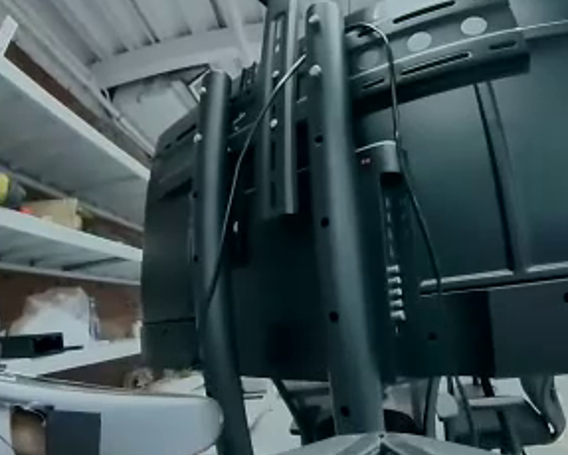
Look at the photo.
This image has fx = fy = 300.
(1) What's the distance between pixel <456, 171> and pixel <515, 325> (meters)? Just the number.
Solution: 0.202
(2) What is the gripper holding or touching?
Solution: No gripper holding anything can be clearly seen.
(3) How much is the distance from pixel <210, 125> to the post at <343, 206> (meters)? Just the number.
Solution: 0.286
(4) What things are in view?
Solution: The back of a large screen on a stand with two dark posts, cables, shelves with items on them, and chairs.
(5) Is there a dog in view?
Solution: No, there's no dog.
